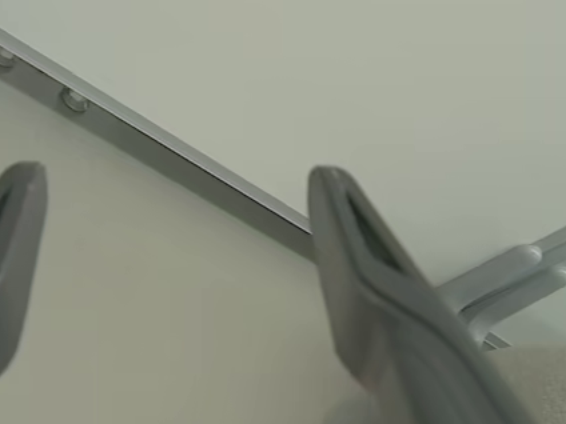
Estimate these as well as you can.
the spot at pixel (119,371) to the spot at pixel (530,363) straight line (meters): 0.38
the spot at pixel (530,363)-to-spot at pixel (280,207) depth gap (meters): 0.18
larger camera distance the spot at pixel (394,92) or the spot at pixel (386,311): spot at pixel (394,92)
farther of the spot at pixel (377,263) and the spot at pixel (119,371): spot at pixel (119,371)
